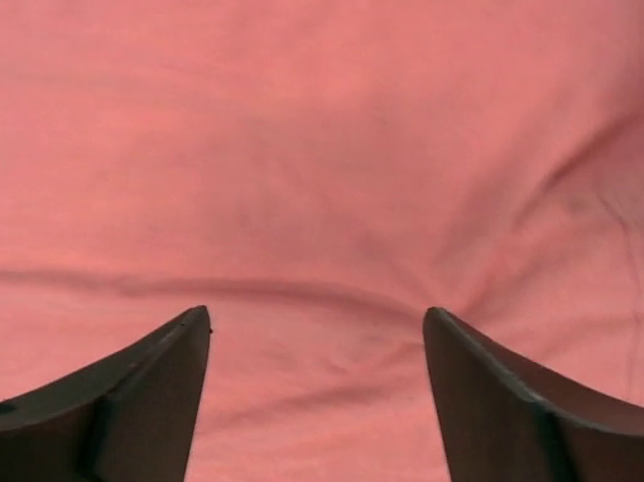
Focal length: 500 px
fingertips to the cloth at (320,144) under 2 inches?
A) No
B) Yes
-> A)
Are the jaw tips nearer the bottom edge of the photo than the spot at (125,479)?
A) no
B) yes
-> A)
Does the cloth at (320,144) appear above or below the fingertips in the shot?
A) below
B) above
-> B)
